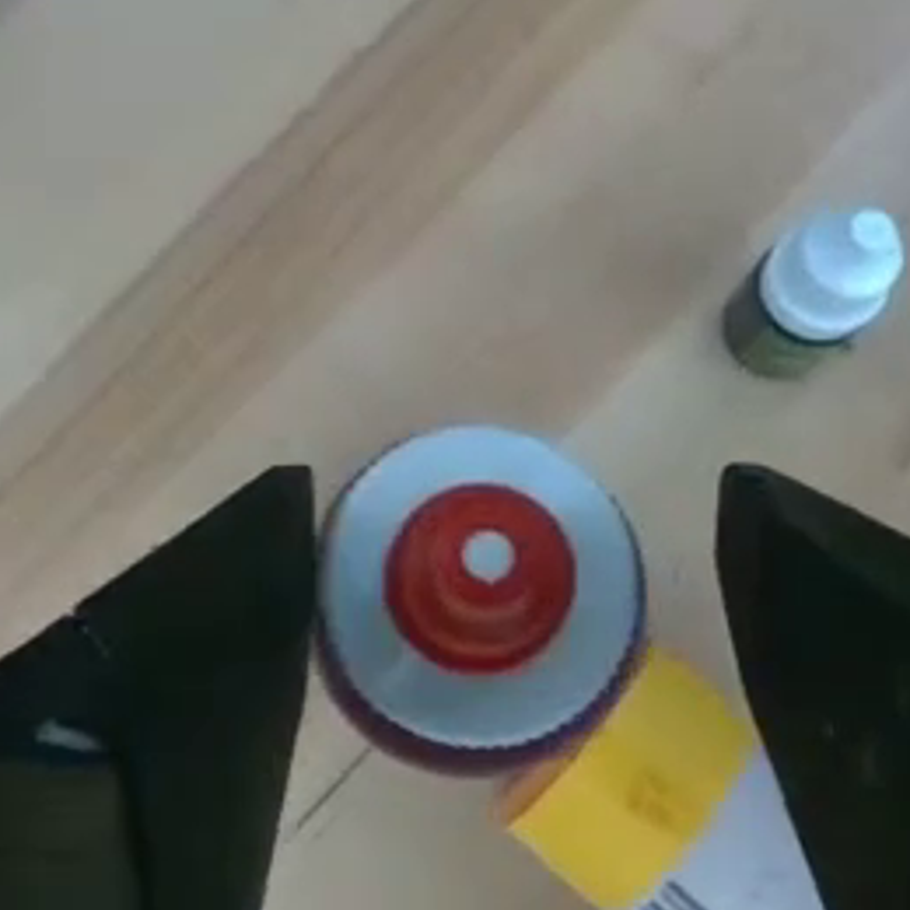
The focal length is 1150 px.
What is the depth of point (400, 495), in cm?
9.7
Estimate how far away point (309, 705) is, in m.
0.181
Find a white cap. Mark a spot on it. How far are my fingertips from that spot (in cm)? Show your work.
Where the fingertips would meet: at (548, 533), depth ~ 10.9 cm
White cap: at (372, 600), depth ~ 9.4 cm
Ahead = object depth - fingertip depth = 9.4 - 10.9 = -1.5 cm
Right of the fingertips ~ -1.6 cm
Down from the fingertips ~ 0.3 cm
Straight-line distance = sqrt(ahead**2 + right**2 + down**2) = sqrt((-1.5)**2 + (-1.6)**2 + 0.3**2) = 2.2 cm
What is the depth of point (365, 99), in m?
0.211
